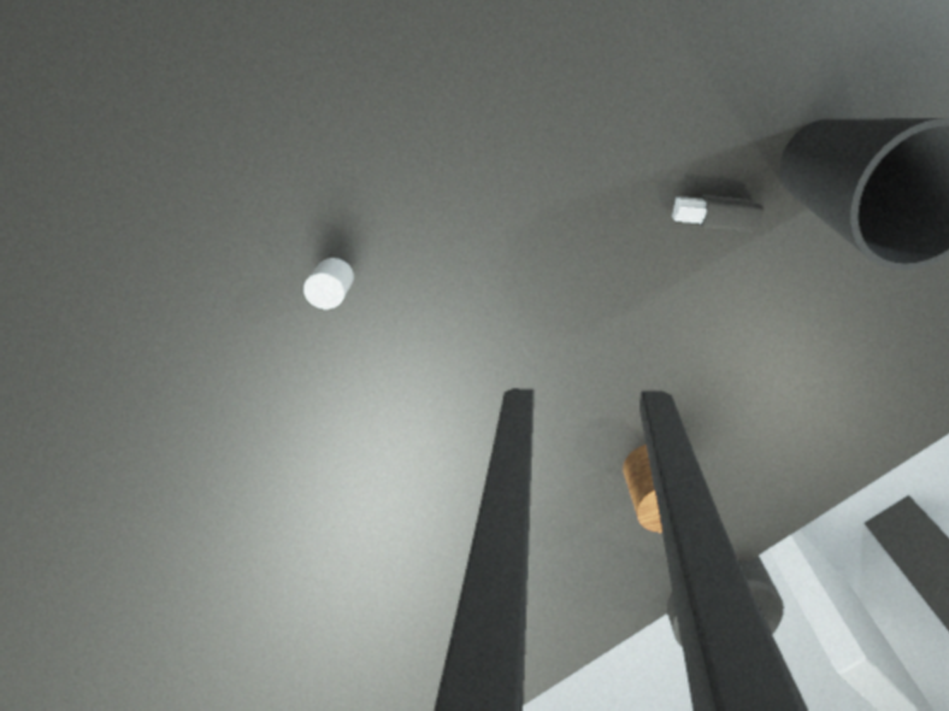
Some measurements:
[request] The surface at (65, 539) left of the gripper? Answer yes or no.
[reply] yes
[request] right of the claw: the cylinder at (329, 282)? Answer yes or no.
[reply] no
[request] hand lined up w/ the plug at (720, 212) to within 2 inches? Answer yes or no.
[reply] no
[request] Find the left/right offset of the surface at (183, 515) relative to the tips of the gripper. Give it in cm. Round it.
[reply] About 25 centimetres left, I think.
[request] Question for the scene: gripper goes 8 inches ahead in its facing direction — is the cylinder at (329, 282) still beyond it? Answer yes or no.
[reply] no
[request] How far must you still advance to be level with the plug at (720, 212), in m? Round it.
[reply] I'd say 0.19 metres.
